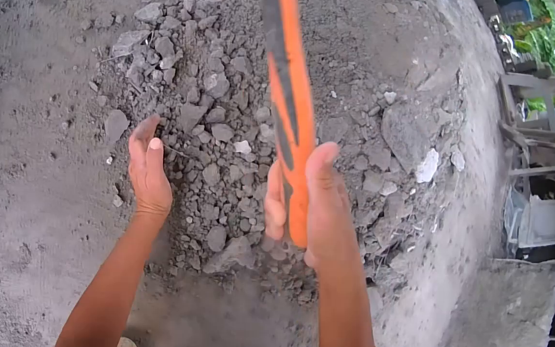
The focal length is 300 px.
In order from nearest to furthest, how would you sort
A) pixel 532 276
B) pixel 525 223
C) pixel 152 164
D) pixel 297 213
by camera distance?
1. pixel 297 213
2. pixel 152 164
3. pixel 532 276
4. pixel 525 223

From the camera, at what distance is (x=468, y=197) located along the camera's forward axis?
3.376 feet

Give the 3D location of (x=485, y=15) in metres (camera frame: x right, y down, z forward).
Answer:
(2.180, -1.735, 2.237)

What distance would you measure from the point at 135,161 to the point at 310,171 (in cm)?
24.7

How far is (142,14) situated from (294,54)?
39.5cm

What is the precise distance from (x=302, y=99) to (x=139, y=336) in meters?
0.407

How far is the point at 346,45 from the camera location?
0.505 m

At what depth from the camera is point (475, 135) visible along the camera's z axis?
3.892 feet

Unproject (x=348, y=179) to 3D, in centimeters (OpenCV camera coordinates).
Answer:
(12.7, 0.9, 51.9)

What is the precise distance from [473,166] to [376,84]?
0.898 metres

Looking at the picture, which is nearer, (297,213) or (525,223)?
(297,213)

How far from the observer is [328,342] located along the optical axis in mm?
251

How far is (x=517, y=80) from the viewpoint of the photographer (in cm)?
183.0

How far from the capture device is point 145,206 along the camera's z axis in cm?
35.2

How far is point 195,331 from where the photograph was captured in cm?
41.9

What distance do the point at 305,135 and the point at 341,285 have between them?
0.127 meters

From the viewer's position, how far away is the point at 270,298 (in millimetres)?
507

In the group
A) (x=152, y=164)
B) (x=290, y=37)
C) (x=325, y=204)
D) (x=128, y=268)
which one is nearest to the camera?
(x=290, y=37)

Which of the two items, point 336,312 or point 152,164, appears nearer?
point 336,312

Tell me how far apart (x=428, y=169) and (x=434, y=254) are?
443 millimetres

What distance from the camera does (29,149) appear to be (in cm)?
31.5

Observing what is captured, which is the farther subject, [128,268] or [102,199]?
[102,199]

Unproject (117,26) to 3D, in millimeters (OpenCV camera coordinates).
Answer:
(-269, -256, 408)
